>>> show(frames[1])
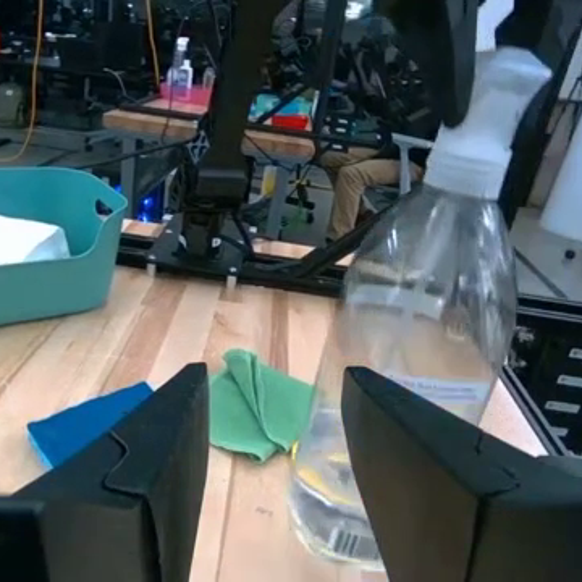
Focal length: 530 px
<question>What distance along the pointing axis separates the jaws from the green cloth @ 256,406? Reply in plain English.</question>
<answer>30.7 centimetres more.</answer>
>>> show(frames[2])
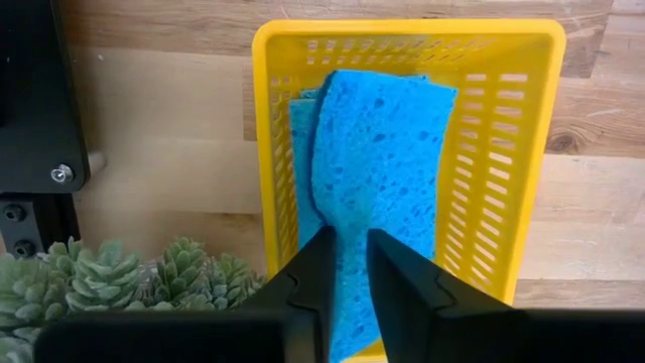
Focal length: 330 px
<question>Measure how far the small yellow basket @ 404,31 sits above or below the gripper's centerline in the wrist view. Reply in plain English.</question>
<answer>Roughly 6.7 centimetres up.</answer>
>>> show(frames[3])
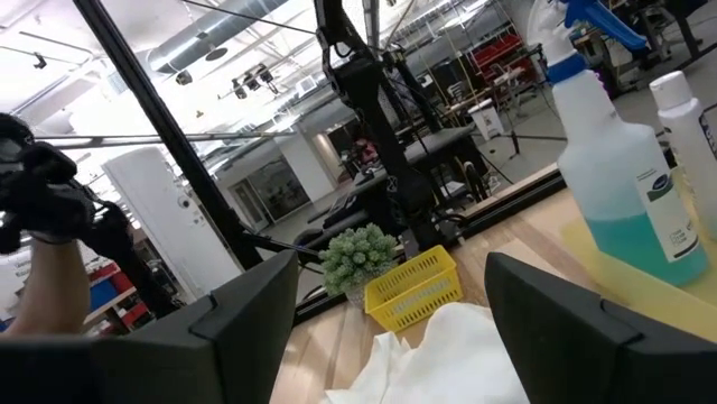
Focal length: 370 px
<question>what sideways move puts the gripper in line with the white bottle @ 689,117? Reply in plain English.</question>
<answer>Around 30.8 centimetres to the right.</answer>
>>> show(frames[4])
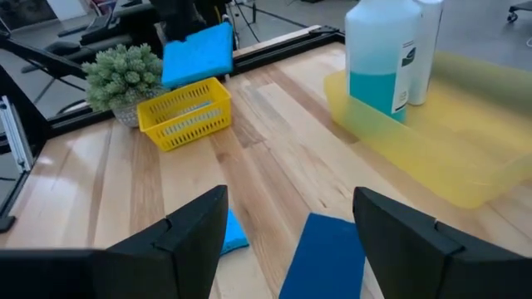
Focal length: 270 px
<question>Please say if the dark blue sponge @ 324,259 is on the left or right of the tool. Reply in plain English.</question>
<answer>Right.</answer>
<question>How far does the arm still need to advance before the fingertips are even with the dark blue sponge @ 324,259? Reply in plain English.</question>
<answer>The dark blue sponge @ 324,259: 10.2 centimetres.</answer>
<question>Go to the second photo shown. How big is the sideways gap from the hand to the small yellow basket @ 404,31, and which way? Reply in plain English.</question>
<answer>Approximately 1.7 centimetres to the right.</answer>
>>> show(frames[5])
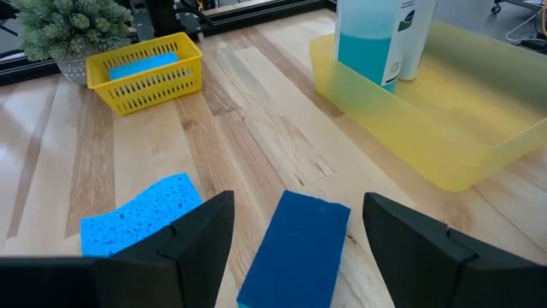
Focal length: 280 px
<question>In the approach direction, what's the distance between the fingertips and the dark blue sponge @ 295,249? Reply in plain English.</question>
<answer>The dark blue sponge @ 295,249 is 8.4 centimetres ahead.</answer>
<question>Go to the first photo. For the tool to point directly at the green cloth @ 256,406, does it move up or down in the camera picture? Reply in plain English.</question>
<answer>Go down.</answer>
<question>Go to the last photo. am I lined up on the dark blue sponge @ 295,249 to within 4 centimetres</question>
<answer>No</answer>
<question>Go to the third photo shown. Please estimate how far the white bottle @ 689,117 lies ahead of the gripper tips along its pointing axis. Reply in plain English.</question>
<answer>26.2 centimetres ahead.</answer>
